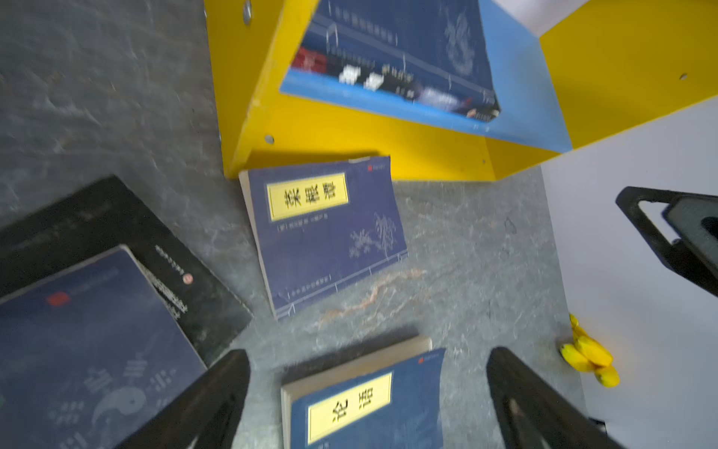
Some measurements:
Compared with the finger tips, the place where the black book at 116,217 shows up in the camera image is higher.
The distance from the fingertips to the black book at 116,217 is 7.9 in.
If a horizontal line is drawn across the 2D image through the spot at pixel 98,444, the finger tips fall above it.
